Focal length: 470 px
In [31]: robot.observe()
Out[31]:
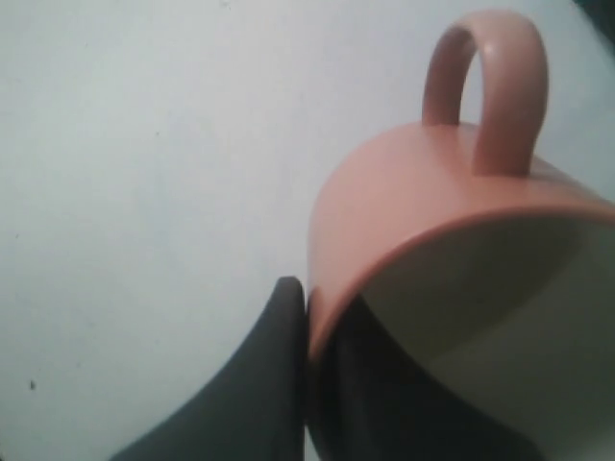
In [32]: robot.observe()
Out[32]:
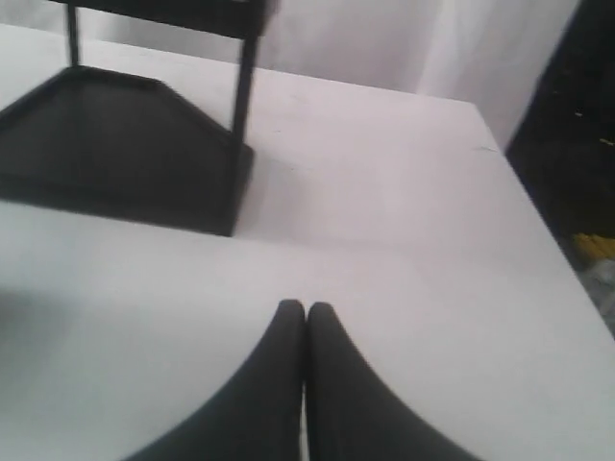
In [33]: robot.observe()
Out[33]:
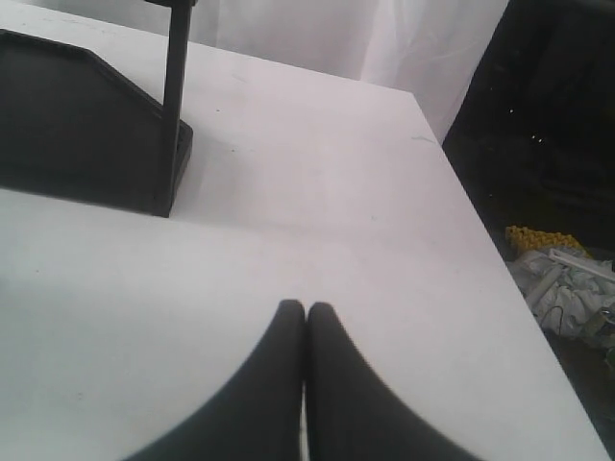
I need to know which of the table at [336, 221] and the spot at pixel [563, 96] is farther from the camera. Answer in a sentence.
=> It would be the spot at pixel [563, 96].
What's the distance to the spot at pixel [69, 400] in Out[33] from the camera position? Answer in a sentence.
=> That's 24.8 cm.
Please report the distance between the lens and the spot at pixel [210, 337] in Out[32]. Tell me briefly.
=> 30.7 cm from the camera.
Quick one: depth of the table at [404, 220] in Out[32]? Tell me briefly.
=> Roughly 44.3 cm from the viewpoint.
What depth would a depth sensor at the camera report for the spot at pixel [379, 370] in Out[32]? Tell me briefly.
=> Approximately 30.6 cm.
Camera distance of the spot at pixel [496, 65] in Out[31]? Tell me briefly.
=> About 8.4 cm.
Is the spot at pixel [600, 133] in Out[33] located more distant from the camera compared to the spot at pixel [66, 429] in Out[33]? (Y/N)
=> Y.
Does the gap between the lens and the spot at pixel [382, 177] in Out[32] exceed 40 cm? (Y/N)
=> Y.
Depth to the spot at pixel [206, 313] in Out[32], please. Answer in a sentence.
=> That's 32.2 cm.
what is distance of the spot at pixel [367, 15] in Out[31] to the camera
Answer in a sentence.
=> That's 22.3 cm.
